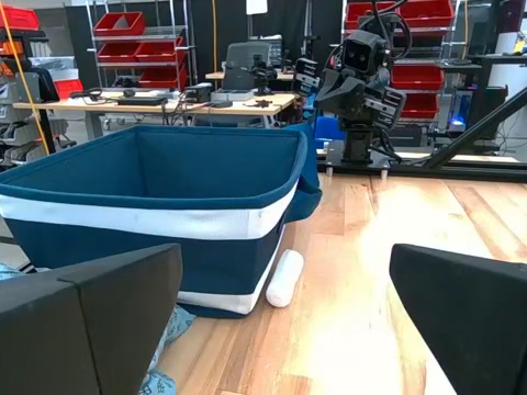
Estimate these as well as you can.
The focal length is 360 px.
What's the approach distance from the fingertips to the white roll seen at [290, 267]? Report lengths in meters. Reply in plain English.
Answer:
Approx. 0.245 m.
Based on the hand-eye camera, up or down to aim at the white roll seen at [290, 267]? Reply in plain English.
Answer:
Down, toward the white roll seen at [290, 267].
